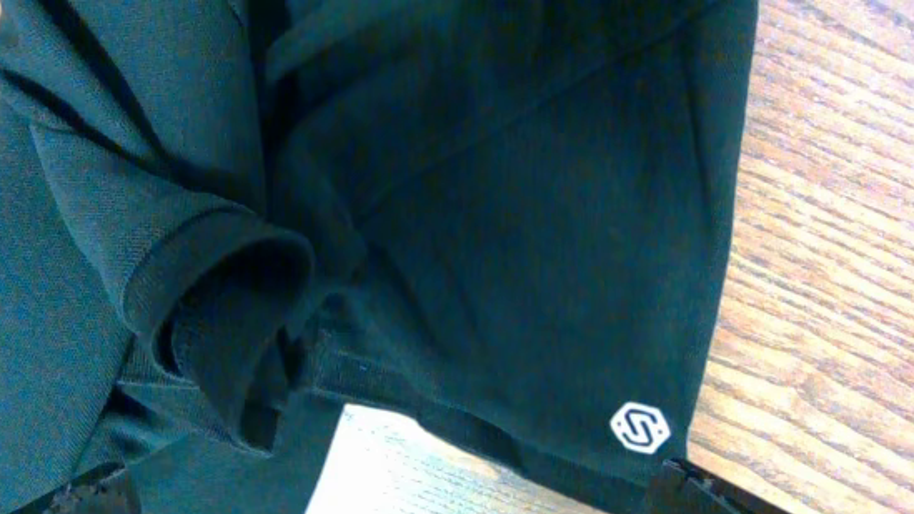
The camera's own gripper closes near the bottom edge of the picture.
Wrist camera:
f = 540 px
- fingers to the logo @ [636, 423] forward along the gripper's axis: 80 mm
- the logo @ [636, 423] horizontal side vs hand: Right
- fingertip aim correction toward the black garment @ [367, 202]: 9 mm to the left / 23 mm up
- the black garment @ [367, 202] forward offset from fingertips along the gripper's axis: 102 mm
